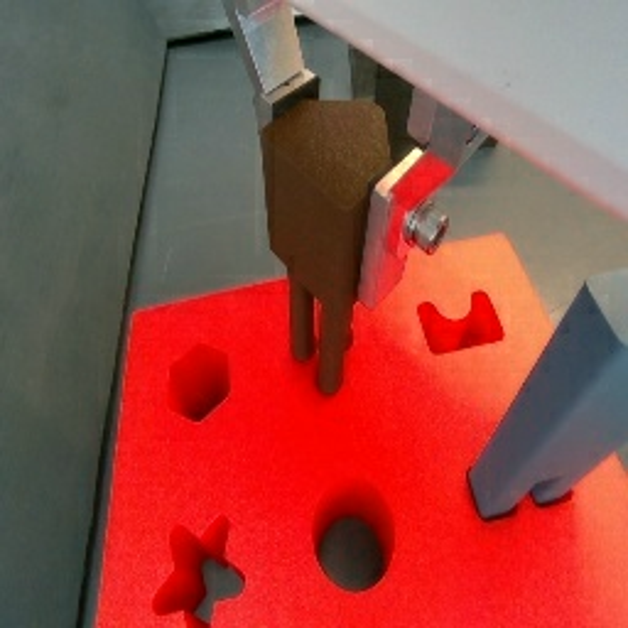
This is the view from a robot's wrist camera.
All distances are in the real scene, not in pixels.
The spot at (405, 305) lies at a distance from the spot at (182, 538) of about 14 centimeters.
The camera's distance to the spot at (575, 344) comes out to 10 centimeters.
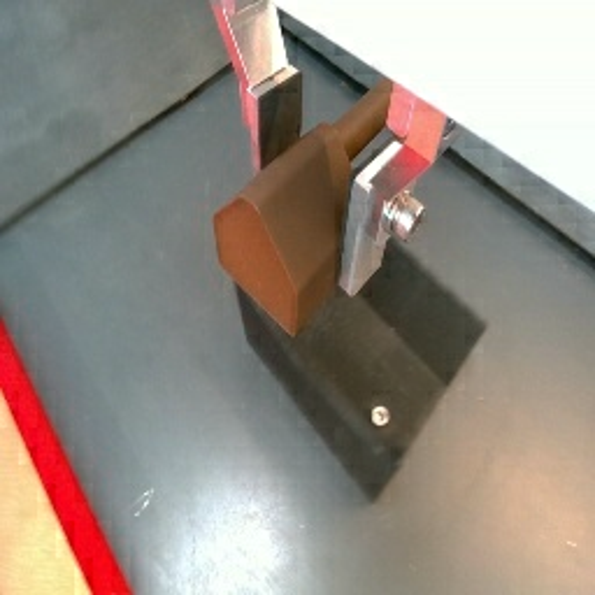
The spot at (94, 407) lies at a distance from the spot at (184, 119) of about 23 centimeters.
The camera's distance to the spot at (445, 133) comes out to 10 centimeters.
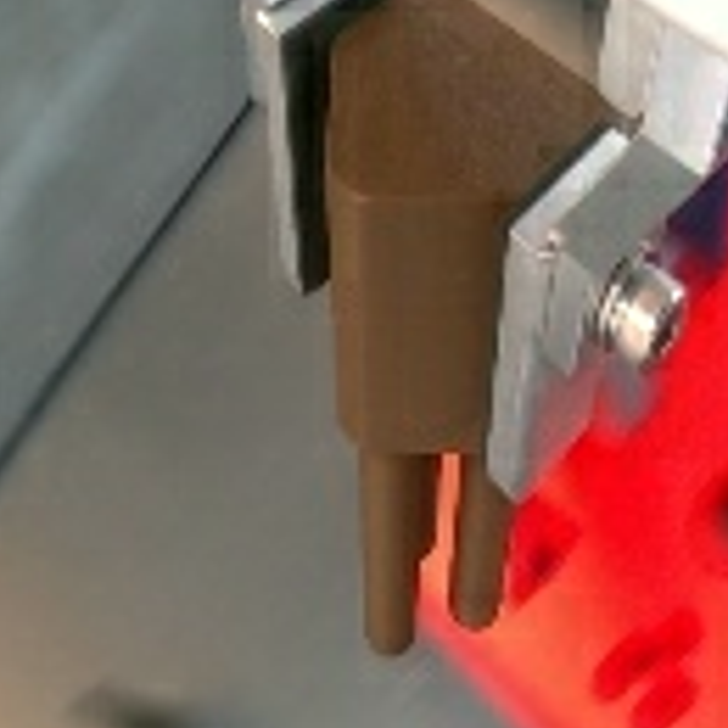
The spot at (646, 568) lies at a distance from the spot at (316, 540) of about 18 centimeters.
The camera's distance to the spot at (98, 686) comes out to 48 centimeters.
